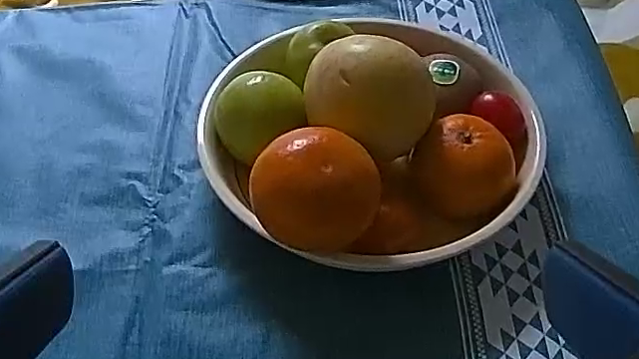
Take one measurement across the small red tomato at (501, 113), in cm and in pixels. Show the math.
Real span ≈ 3.7 cm
Edges: (478, 96), (527, 132)
Span in the image = √((527 - 478)² + (132 - 96)²) = 61 px
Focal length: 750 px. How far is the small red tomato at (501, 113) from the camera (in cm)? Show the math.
Depth = focal length · real span / span in the image = 750 · 3.7 / 61 = 45.5 cm
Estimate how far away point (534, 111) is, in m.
0.436
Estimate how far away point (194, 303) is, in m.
0.373
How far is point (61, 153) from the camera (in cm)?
46.2
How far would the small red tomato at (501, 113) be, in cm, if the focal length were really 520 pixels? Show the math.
Depth = focal length · real span / span in the image = 520 · 3.7 / 61 = 31.5 cm
